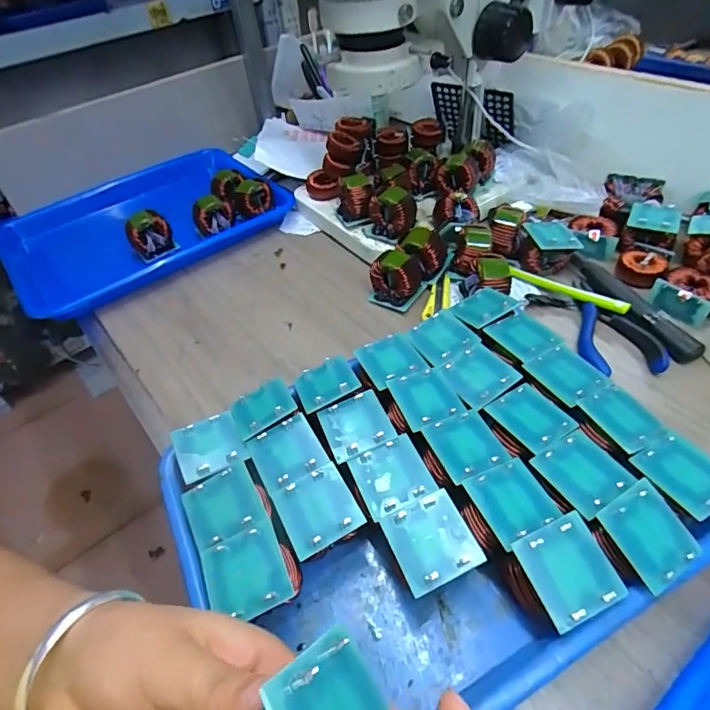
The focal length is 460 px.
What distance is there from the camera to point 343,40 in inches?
16.68

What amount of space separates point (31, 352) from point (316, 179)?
1267mm

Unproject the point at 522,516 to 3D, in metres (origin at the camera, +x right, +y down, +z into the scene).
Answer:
(0.098, 0.094, 0.266)

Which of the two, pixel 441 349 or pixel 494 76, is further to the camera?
pixel 494 76

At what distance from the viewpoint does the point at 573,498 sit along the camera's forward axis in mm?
276

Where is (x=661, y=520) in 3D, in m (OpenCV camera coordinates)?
(0.174, 0.094, 0.259)

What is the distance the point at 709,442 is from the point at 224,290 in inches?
18.39

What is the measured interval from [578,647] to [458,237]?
38.0 centimetres

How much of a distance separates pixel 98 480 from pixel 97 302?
997mm

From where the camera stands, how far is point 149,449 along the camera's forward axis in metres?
1.299

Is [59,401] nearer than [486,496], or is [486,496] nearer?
[486,496]

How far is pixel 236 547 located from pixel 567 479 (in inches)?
8.10

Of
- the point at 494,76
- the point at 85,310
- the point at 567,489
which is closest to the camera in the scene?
the point at 567,489

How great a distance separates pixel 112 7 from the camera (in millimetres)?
1095

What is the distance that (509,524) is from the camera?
0.862 feet

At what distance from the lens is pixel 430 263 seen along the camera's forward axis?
0.469 metres

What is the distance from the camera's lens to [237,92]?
739 mm

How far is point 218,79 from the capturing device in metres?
0.714

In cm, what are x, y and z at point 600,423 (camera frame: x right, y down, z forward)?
(16.5, 4.6, 30.6)

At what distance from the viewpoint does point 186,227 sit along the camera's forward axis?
0.725 m

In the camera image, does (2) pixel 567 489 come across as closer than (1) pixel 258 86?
Yes

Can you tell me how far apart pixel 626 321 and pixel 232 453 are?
1.197 ft

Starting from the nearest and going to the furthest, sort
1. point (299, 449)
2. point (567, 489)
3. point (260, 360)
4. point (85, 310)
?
1. point (567, 489)
2. point (299, 449)
3. point (260, 360)
4. point (85, 310)
